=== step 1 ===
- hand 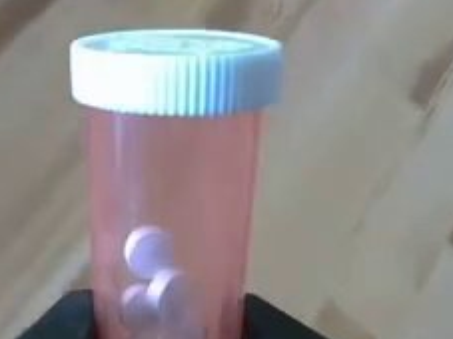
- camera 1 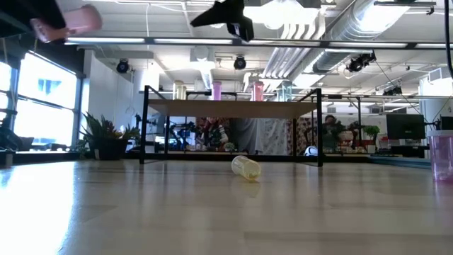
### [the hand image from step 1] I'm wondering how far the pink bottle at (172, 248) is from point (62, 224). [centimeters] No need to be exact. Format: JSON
{"answer_cm": 18}

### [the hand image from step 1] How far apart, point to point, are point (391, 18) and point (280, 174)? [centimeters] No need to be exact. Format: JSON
{"answer_cm": 13}

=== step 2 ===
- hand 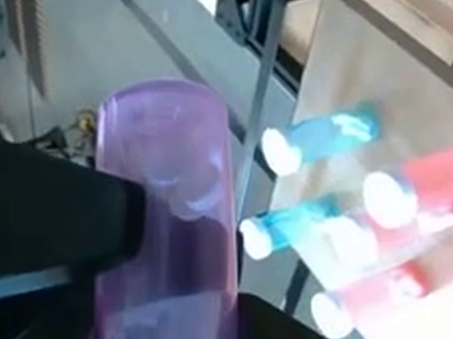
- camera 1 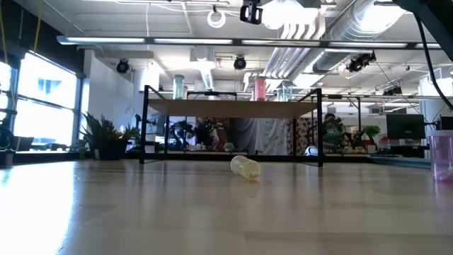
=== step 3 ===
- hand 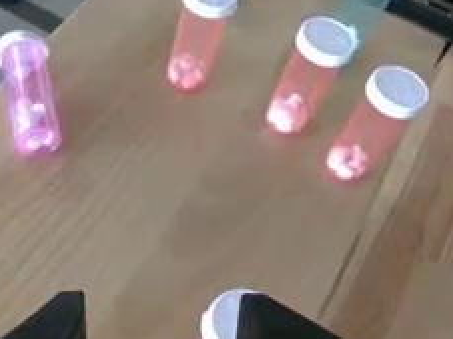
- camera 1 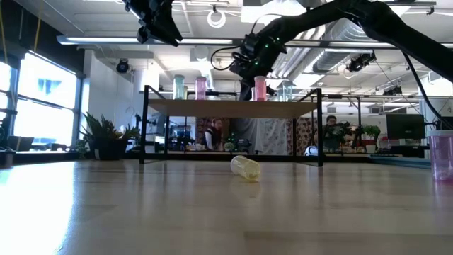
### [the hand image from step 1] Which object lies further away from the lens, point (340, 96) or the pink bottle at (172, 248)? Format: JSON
{"answer": "point (340, 96)"}

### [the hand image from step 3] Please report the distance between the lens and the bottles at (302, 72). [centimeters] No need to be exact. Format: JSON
{"answer_cm": 32}

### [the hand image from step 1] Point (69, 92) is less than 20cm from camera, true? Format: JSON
{"answer": false}

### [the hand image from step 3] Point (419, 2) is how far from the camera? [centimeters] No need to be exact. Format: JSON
{"answer_cm": 69}

